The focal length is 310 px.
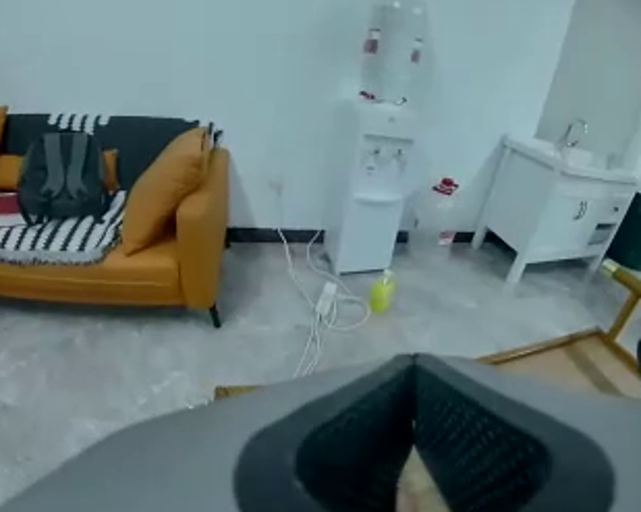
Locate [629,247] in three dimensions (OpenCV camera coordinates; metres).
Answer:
(2.423, 0.039, 1.734)

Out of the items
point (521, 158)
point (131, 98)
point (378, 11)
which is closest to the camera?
point (378, 11)

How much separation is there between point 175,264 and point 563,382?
1.05m

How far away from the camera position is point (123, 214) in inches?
43.99

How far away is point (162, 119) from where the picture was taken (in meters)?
1.31

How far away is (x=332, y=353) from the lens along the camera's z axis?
4.020 feet

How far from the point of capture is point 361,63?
1180 millimetres

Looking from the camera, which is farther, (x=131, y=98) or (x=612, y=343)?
(x=131, y=98)

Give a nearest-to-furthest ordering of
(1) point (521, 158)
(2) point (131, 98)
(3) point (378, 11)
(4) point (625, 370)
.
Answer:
1. (4) point (625, 370)
2. (3) point (378, 11)
3. (2) point (131, 98)
4. (1) point (521, 158)

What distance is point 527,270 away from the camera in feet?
5.84

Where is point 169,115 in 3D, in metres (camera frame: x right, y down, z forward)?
(-0.717, -0.608, 1.331)

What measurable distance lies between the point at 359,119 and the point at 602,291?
2024mm

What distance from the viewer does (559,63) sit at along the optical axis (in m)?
1.35

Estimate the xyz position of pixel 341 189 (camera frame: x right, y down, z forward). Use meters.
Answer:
(0.092, -0.312, 1.459)

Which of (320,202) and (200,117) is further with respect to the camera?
(320,202)

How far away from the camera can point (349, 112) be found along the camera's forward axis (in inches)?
50.87

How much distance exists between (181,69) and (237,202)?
68.9 cm

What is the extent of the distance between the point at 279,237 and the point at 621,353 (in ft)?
5.25

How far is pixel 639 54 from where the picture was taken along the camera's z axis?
52.30 inches

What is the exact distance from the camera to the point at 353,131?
124.9 centimetres

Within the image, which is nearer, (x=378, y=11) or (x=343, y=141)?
(x=378, y=11)

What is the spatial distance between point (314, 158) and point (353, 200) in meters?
0.35

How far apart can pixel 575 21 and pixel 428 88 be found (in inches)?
48.23
